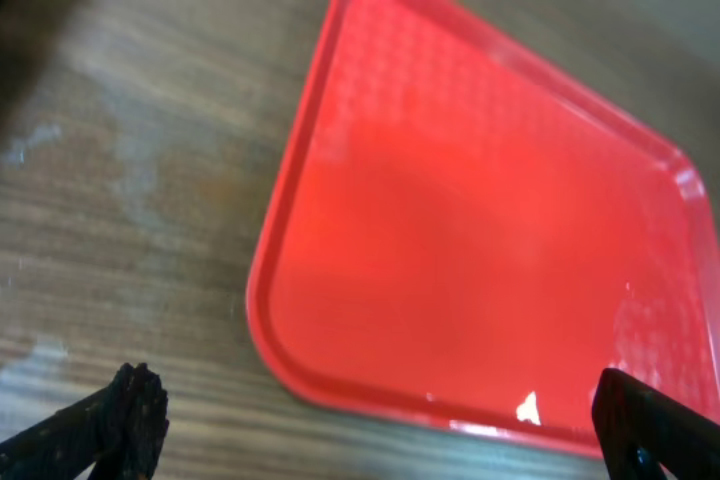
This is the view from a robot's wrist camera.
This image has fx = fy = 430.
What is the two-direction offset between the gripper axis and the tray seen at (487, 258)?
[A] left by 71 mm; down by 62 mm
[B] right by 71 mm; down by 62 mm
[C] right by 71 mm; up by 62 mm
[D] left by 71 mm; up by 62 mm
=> [B]
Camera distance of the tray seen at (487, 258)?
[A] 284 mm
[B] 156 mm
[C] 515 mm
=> [A]
